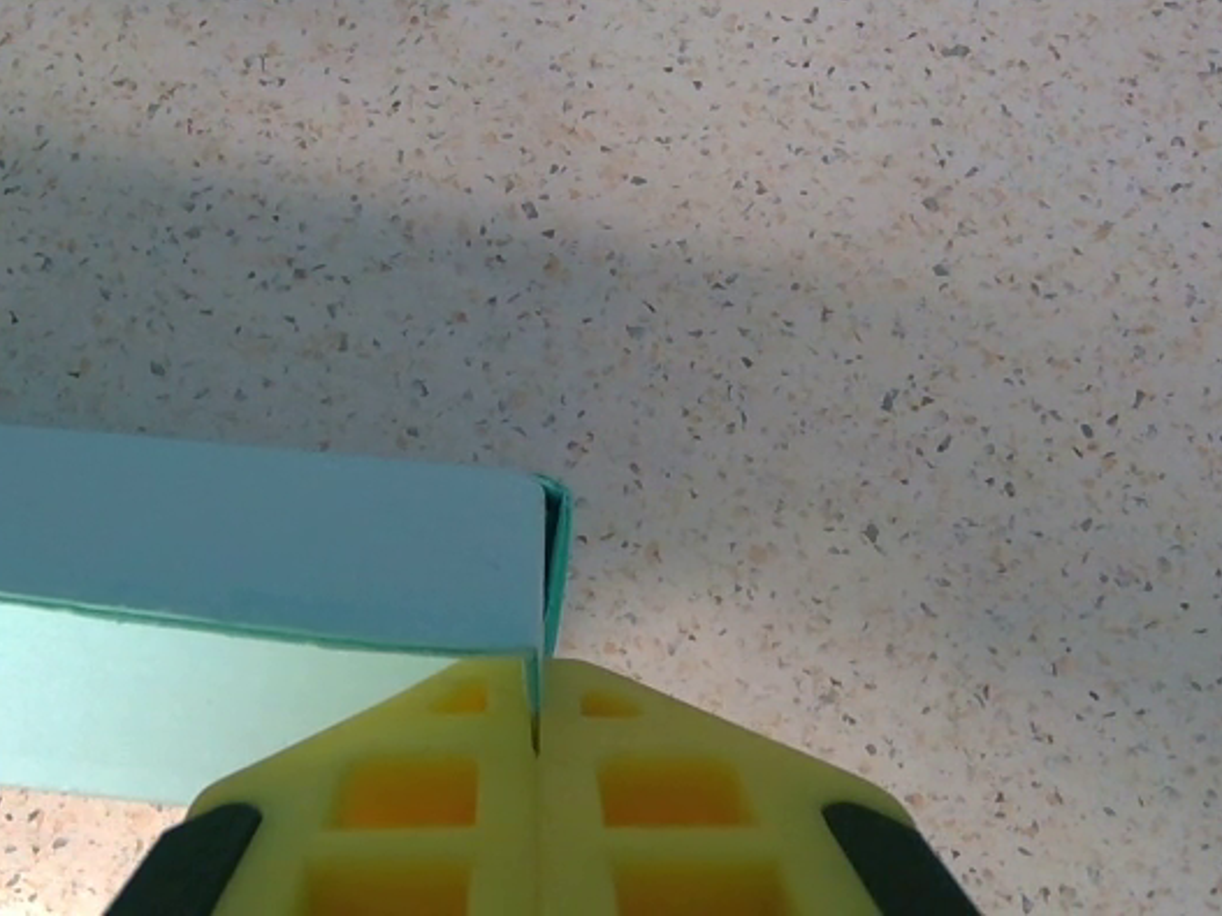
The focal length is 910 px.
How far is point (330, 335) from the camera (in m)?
0.220
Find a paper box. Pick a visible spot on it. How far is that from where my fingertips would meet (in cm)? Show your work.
Where the fingertips would meet: at (538, 706), depth ~ 9.3 cm
Paper box: at (35, 608), depth ~ 9.2 cm
Forward = object depth - fingertip depth = 9.2 - 9.3 = -0.1 cm
Right of the fingertips ~ -5.1 cm
Down from the fingertips ~ -1.0 cm
Total distance = sqrt(forward**2 + right**2 + down**2) = sqrt((-0.1)**2 + (-5.1)**2 + (-1.0)**2) = 5.2 cm
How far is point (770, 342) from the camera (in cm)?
22.0
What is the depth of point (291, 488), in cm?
10.8
